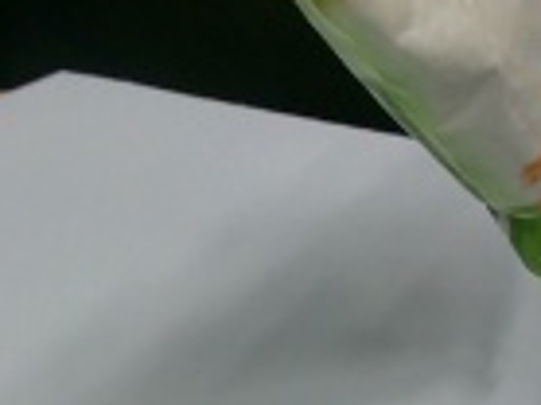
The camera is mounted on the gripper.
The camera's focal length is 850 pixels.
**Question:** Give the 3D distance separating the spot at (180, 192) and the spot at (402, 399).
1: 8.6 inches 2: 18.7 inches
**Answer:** 1

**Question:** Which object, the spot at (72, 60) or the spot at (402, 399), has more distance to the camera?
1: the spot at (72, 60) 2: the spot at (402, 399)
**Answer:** 1

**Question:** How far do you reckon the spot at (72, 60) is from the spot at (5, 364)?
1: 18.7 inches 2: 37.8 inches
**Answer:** 2

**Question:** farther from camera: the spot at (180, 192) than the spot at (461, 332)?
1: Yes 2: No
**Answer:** 1

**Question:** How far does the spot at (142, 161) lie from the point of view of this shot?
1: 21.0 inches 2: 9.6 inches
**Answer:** 1

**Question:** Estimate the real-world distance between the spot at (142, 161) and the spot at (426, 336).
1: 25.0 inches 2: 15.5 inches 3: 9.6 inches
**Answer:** 3

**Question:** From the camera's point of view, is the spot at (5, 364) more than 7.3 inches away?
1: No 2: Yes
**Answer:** 2

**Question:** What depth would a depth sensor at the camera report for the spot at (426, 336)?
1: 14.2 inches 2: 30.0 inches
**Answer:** 1

